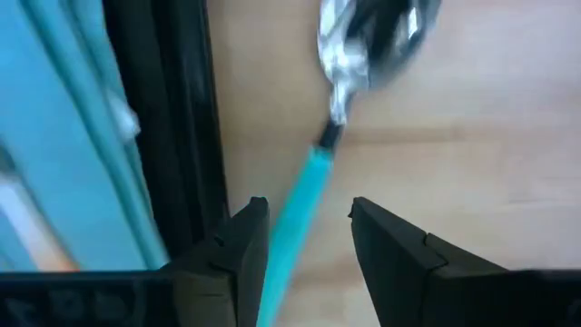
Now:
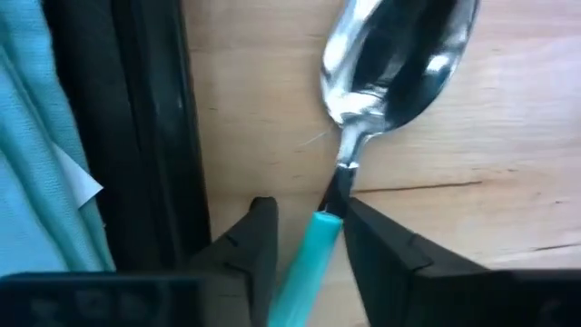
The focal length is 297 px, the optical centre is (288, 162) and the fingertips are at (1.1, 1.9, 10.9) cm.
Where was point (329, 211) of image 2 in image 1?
[322, 152]
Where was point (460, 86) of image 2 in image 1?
[434, 49]
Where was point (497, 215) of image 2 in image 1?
[468, 167]
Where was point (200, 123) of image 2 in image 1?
[216, 80]
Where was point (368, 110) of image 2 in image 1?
[354, 70]
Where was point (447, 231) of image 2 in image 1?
[423, 178]
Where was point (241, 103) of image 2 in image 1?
[253, 60]
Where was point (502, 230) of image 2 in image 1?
[474, 182]
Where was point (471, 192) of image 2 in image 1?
[444, 145]
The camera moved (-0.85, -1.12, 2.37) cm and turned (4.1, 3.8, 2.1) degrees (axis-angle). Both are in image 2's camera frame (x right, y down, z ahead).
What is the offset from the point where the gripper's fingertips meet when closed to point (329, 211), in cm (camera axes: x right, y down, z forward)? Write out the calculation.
In image 1: (322, 152)
Lens distortion: small
Without the rotation = (322, 152) rotated by (-4.1, -3.8, -2.1) degrees = (302, 172)
Shift in y = 172 − 211 = -39 px
Pixels from centre = 172 − 162 = 10 px
Depth = (focal length × move down − pixels from centre × move ahead) ÷ shift = (297 × (-1.12) − 10 × 2.37) ÷ (-39) = (-332.64 − 23.7) ÷ (-39) = -356.34 ÷ (-39) = 9.1 cm
Right of the camera = (x − centre x) × depth ÷ focal length = (329 − 288) × 9.1 ÷ 297 = 1.3 cm
Down from the camera = (y − centre y) × depth ÷ focal length = (211 − 162) × 9.1 ÷ 297 = 1.5 cm
From the fingertips = (right, down, depth) − fingertips = (1.3, 1.5, 9.1) − (1.1, 1.9, 10.9) = (0.2, -0.4, -1.8) cm
Would the fingertips close on that exact spot? yes
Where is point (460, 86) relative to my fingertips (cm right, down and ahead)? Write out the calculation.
In image 1: (434, 49)
Lens distortion: small
Without the rotation = (434, 49) rotated by (-4.1, -3.8, -2.1) degrees = (404, 71)
Shift in x = 404 − 460 = -56 px
Pixels from centre = 404 − 288 = 116 px
Depth = (focal length × move right − pixels from centre × move ahead) ÷ shift = (297 × (-0.85) − 116 × 2.37) ÷ (-56) = (-252.45 − 274.92) ÷ (-56) = -527.37 ÷ (-56) = 9.4 cm
Right of the camera = (x − centre x) × depth ÷ focal length = (460 − 288) × 9.4 ÷ 297 = 5.4 cm
Down from the camera = (y − centre y) × depth ÷ focal length = (86 − 162) × 9.4 ÷ 297 = -2.4 cm
From the fingertips = (right, down, depth) − fingertips = (5.4, -2.4, 9.4) − (1.1, 1.9, 10.9) = (4.3, -4.3, -1.5) cm
Would the fingertips close on that exact spot? no
